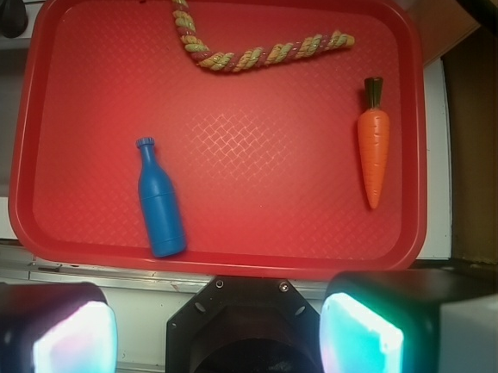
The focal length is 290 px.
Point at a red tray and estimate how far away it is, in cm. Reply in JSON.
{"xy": [293, 198], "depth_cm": 29.4}
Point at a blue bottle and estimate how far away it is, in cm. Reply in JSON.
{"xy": [160, 206], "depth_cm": 27.0}
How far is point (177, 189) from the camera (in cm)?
29.5
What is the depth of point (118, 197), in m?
0.297
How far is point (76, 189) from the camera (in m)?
0.298
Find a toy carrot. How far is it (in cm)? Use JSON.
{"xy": [373, 151], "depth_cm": 27.7}
